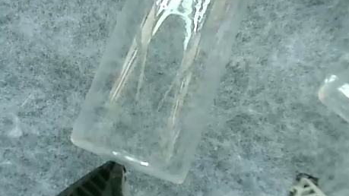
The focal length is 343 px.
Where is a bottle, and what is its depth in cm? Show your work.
Position in the image: (172, 49)
Endpoints: (116, 22), (226, 66)
Size in pixels = √((226 − 116)² + (66 − 22)²) = 118 px
True size ≈ 5.0 cm
Distance from the camera = focal length × true size / size in pixels = 343 × 5.0 / 118 = 14.5 cm
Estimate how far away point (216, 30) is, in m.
0.142
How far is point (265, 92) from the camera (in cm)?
13.8
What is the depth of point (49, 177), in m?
0.139
